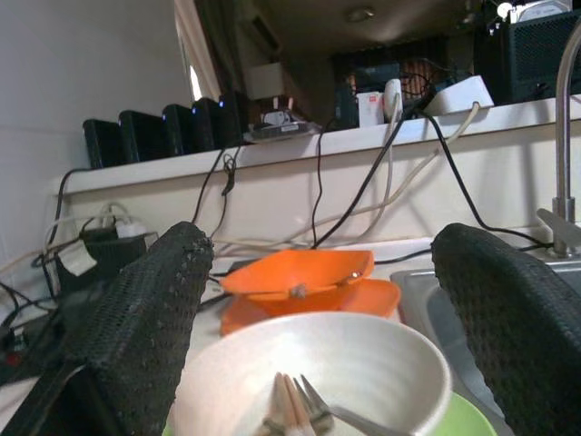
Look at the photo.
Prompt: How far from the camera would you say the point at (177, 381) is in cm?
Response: roughly 8.0 cm

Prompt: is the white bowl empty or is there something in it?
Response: there's cutlery in it

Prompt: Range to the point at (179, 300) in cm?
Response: roughly 7.8 cm

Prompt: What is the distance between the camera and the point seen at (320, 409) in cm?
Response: roughly 24.0 cm

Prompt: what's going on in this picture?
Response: two dark textured gripper fingers are held over a white bowl with a fork in it, with orange dishes behind, a metal sink to the right, and cables running down from a shelf of electronics.

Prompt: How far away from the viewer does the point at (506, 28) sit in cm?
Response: roughly 63.6 cm

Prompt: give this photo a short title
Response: dishes beside a kitchen sink

